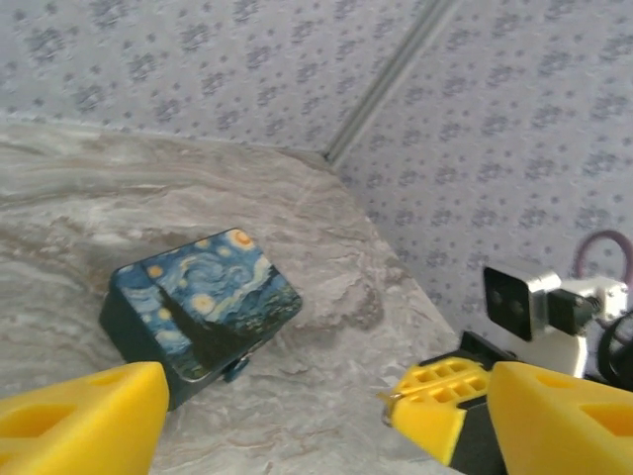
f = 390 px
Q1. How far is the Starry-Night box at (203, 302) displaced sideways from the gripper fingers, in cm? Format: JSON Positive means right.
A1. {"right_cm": -12.0}

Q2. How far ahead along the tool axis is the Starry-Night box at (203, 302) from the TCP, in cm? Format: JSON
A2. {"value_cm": 24.7}

